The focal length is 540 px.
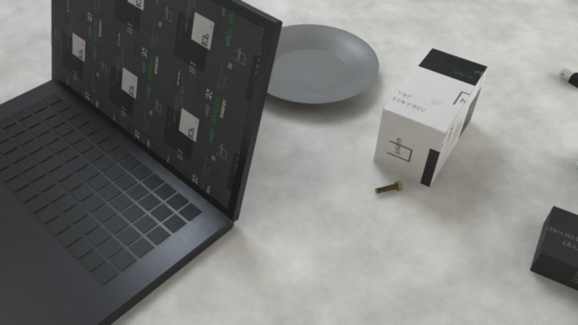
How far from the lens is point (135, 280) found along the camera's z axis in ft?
1.53

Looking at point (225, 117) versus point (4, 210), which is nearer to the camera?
point (225, 117)

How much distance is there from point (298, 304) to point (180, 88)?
22.4 cm

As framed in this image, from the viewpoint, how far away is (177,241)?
49.6cm

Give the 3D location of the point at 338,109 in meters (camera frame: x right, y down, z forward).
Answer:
(0.060, -0.064, 0.652)

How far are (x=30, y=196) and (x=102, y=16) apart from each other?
0.20m

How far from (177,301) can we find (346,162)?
0.23 meters

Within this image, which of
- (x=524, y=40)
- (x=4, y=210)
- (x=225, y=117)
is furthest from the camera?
(x=524, y=40)

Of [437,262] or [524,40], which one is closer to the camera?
[437,262]

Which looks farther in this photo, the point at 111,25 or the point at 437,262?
the point at 111,25

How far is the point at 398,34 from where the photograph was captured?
0.77 metres

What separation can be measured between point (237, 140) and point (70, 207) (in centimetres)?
18.1

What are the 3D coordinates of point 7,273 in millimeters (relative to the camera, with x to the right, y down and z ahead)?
(-243, 96, 469)

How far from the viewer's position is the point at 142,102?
21.79 inches

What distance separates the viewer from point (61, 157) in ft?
1.86

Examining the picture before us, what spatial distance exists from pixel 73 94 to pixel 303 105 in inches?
10.74

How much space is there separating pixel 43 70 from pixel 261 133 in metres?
0.30

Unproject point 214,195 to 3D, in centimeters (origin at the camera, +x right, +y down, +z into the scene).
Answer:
(-7.1, 3.2, 52.0)

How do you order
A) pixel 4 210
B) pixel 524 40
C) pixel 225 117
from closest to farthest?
pixel 225 117 < pixel 4 210 < pixel 524 40

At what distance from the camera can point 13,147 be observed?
1.890 ft

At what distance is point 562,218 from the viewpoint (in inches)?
19.79

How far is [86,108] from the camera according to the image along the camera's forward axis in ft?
2.05

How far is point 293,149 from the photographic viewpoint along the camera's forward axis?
0.60 meters
